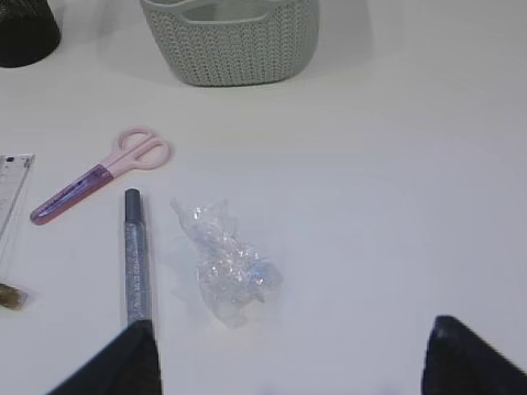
[request] Which way is the basket located at <224, 31> from the fingertips, left or right, and how far, in centimeters? Reply in plain English.
[reply] The left/right gap between the gripper fingers and the basket located at <224, 31> measures 4.7 cm left.
[request] Which way should I jog the tool to line it up with the pink scissors, left or right? Reply in plain English.
[reply] To reach the pink scissors, the hand has to go left.
[request] what's the forward distance to the basket located at <224, 31> from the fingertips along the approach axis
(in centimeters) Reply in plain English.
[reply] Along the gripper's pointing direction, the basket located at <224, 31> lies ahead of the fingertips by 37.6 cm.
[request] how far forward along the tool axis is the pink scissors relative to the finger tips
(in centimeters) Reply in plain English.
[reply] The gripper's remaining advance to be level with the pink scissors is 33.7 cm.
